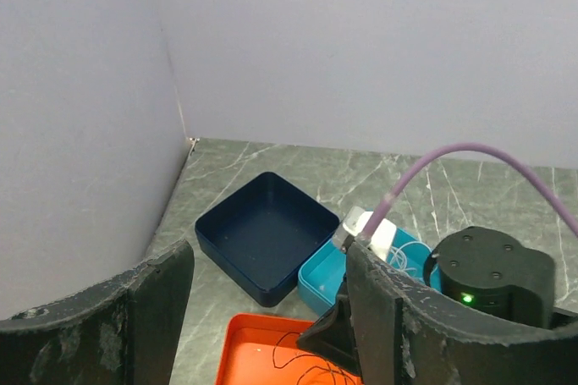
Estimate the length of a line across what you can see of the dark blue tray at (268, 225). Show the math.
True span ≈ 19.8 cm
Opposite edges: (227, 274), (302, 192)
Span in pixels = √((302 - 227)² + (274 - 192)²) = 111 px
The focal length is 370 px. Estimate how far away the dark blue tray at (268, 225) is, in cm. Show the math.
Distance = focal length × true span / span in pixels = 370 × 19.8 / 111 = 66.0 cm
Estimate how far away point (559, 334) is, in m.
0.039
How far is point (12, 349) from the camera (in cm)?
4.9
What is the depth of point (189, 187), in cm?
73.8
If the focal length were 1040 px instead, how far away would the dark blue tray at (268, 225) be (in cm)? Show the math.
Distance = focal length × true span / span in pixels = 1040 × 19.8 / 111 = 185.5 cm
